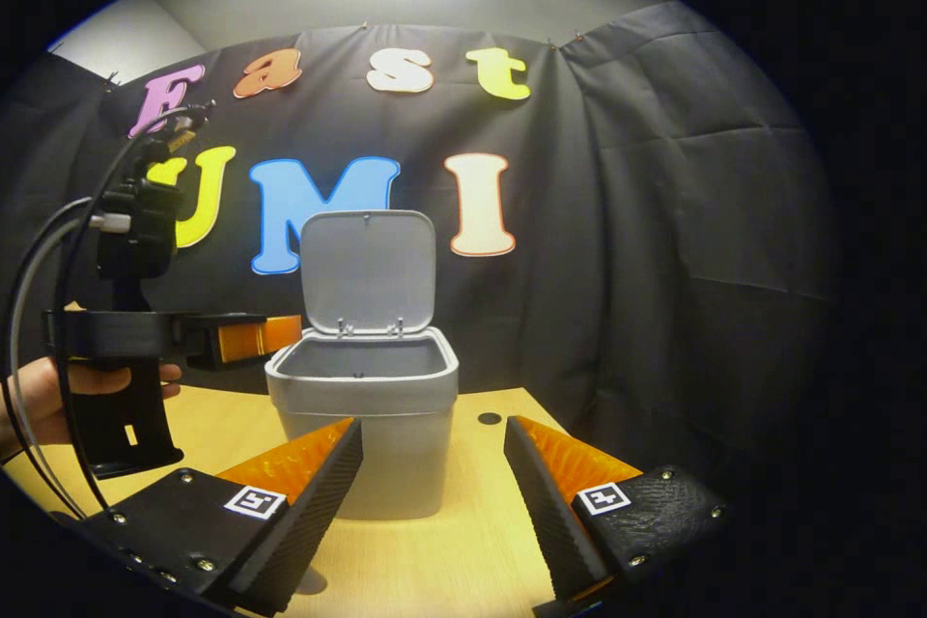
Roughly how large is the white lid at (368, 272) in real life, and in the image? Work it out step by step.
Actual size ~ 19.5 cm
Edges: (301, 272), (435, 272)
Apparent size = 435 - 301 = 134 px
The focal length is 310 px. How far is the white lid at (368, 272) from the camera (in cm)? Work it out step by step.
Depth = focal length * actual size / apparent size = 310 * 19.5 / 134 = 45.1 cm
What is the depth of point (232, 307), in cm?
61.2
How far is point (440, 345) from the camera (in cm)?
38.4
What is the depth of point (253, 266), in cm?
61.2
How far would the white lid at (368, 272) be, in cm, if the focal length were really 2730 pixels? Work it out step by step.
Depth = focal length * actual size / apparent size = 2730 * 19.5 / 134 = 397.3 cm
